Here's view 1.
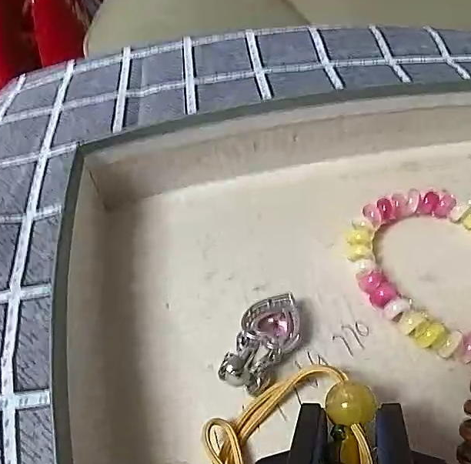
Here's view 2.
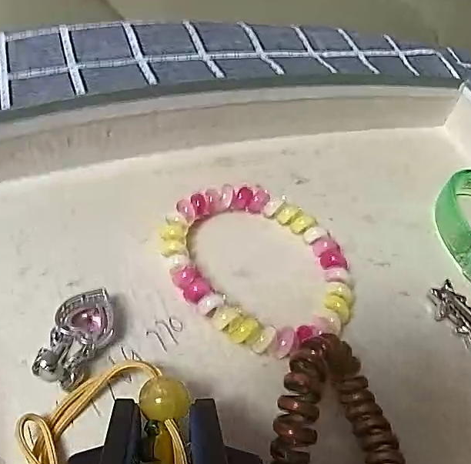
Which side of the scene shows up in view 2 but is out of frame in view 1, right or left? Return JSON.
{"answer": "right"}
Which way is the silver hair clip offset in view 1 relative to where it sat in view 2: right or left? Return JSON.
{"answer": "right"}
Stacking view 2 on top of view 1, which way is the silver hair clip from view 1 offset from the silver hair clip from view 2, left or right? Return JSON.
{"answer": "right"}
